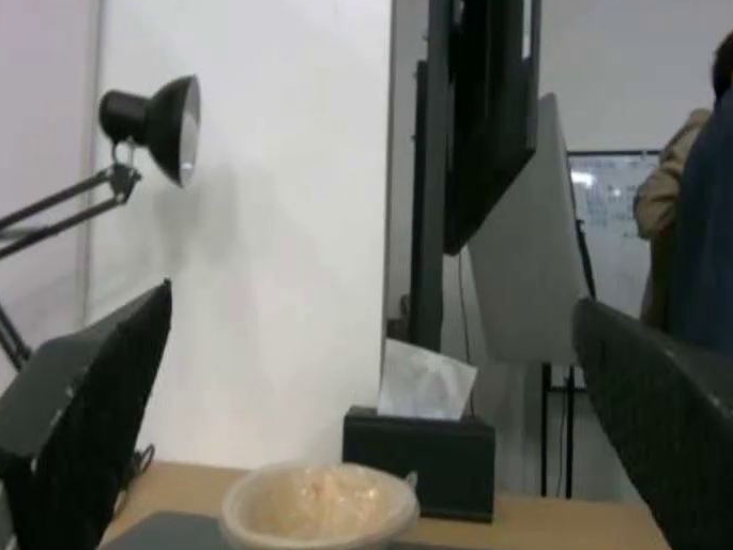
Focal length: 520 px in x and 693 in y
Q1. How far does the surface at x=673, y=166 lie from the point of view of this shot, in m? Roughly is fine. Use a full sentence.
A1. Looking through the camera, the surface at x=673, y=166 is about 1.6m away.

Q2. i need the depth for the surface at x=464, y=309
Use m. Roughly is fine. Use a full sentence.
A2. The camera is separated from the surface at x=464, y=309 by 2.8m.

Q3. In the actual world, the surface at x=25, y=255 is how far from the surface at x=615, y=228, in m? Roughly is fine. Use a full sentence.
A3. The real-world distance between the surface at x=25, y=255 and the surface at x=615, y=228 is approximately 2.7m.

Q4. In this picture, how far from the camera is the surface at x=276, y=311, in m? Roughly is fine. Use a full sentence.
A4. The range from the camera to the surface at x=276, y=311 is 0.9m.

Q5. Where along the depth axis is the surface at x=370, y=548, counting from the camera, in m? Roughly is fine. Use a full sentence.
A5. The range from the camera to the surface at x=370, y=548 is 0.4m.

